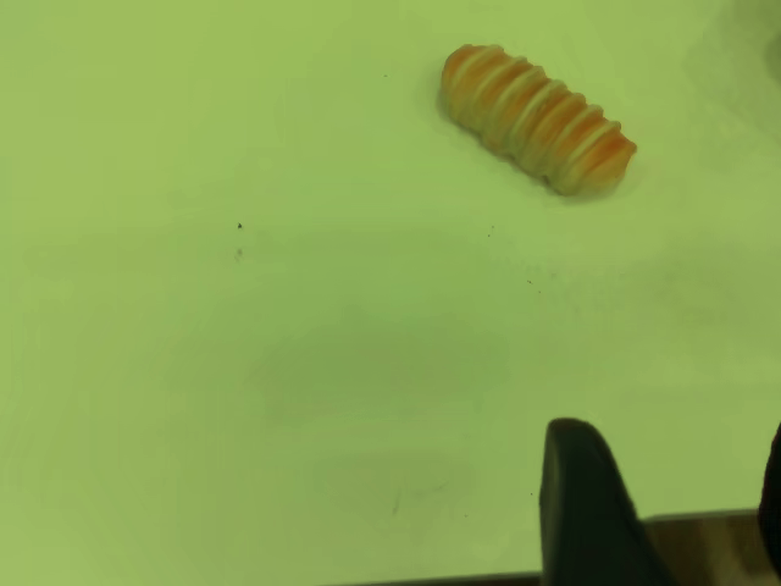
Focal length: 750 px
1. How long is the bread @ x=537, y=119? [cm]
14.6 centimetres
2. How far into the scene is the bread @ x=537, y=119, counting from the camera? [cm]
49.5 centimetres
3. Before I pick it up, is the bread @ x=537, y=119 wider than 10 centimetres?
no
